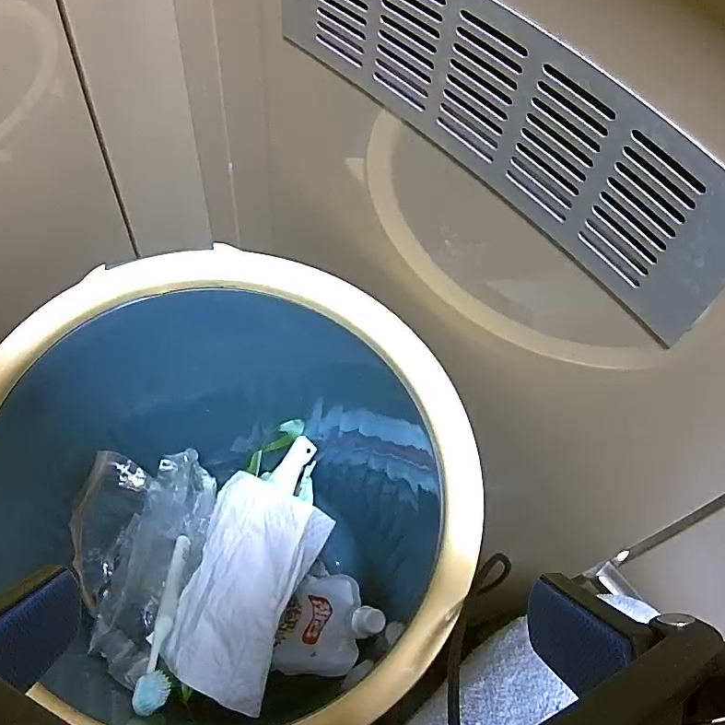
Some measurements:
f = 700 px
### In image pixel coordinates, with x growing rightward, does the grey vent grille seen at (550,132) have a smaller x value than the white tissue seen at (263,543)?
no

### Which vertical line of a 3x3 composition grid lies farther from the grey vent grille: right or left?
left

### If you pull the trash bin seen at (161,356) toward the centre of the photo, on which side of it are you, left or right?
right

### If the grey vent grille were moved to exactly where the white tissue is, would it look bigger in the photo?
no

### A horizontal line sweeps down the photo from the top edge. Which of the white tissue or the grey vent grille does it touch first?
the grey vent grille

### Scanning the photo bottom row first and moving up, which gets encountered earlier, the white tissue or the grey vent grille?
the white tissue

